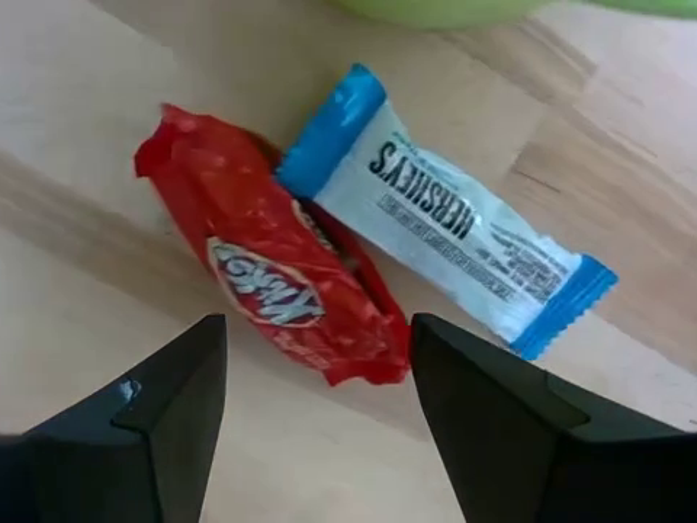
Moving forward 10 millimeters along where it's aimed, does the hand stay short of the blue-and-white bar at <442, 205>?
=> yes
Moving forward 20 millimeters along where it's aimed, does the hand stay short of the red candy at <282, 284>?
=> no
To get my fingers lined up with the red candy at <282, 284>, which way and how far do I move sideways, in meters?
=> 0.011 left
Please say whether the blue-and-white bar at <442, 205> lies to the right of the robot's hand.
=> yes
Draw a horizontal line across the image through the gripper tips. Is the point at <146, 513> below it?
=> yes
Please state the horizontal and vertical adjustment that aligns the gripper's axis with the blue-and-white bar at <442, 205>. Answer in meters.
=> 0.029 right, 0.026 up
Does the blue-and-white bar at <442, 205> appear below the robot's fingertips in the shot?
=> no
